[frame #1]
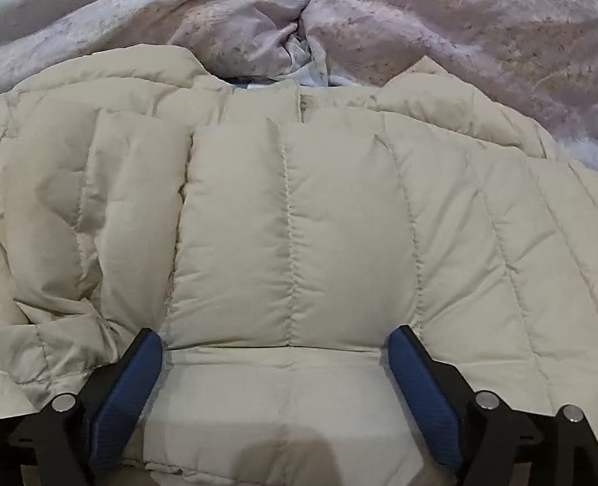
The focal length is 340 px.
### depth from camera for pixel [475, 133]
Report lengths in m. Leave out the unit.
0.196

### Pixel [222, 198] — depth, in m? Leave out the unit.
0.132

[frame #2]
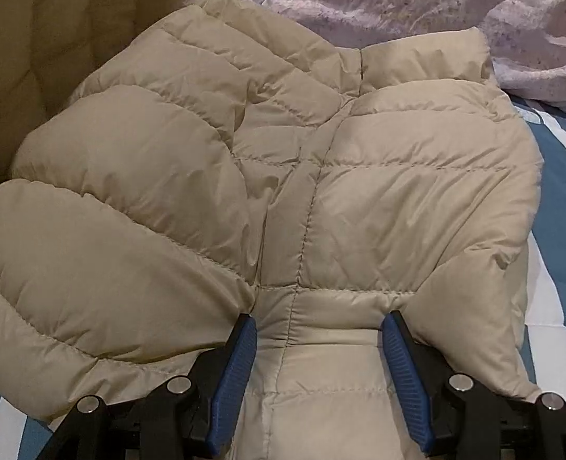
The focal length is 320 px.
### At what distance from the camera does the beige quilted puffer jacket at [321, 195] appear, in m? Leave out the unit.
0.139

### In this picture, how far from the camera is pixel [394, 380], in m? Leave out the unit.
0.094

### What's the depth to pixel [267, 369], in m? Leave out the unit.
0.112

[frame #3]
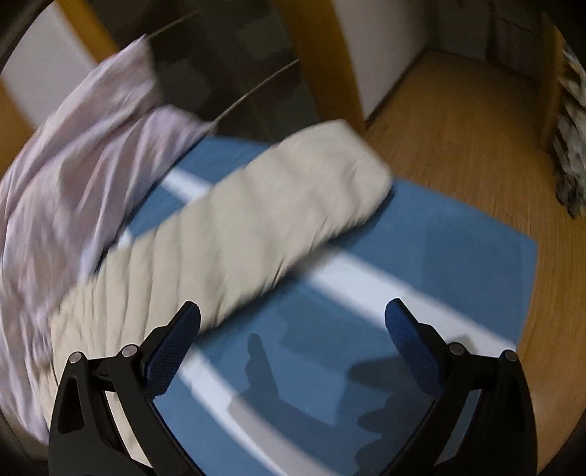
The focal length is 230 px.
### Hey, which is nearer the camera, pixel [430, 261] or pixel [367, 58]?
pixel [430, 261]

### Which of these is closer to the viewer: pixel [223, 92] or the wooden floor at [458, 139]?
pixel [223, 92]

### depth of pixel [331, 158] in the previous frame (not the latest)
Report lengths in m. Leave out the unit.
0.151

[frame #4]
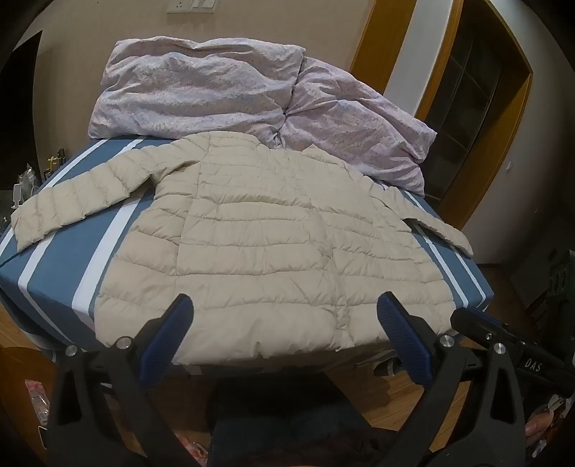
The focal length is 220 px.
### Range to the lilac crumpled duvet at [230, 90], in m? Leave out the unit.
0.513

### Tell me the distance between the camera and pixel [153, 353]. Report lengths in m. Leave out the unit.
0.063

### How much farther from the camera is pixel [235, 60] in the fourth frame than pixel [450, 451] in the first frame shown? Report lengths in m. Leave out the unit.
0.412

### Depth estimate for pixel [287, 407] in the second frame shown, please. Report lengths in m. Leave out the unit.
0.099

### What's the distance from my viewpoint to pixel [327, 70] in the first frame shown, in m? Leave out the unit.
0.250

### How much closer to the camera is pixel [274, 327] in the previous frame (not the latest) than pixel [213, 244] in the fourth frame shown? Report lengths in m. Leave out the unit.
0.135

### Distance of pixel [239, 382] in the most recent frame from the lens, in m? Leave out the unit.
0.408

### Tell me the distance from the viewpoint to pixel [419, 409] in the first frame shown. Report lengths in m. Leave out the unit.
0.085

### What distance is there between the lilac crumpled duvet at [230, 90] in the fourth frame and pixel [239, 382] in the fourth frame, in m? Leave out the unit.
0.749

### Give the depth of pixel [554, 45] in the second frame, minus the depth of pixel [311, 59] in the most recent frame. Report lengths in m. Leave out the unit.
-0.320

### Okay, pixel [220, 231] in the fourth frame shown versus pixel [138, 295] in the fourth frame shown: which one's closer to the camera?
pixel [138, 295] in the fourth frame shown

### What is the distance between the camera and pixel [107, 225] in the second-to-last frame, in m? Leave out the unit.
0.286

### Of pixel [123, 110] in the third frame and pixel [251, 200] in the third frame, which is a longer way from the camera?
pixel [123, 110] in the third frame

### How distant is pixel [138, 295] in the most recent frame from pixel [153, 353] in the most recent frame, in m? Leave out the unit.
0.168

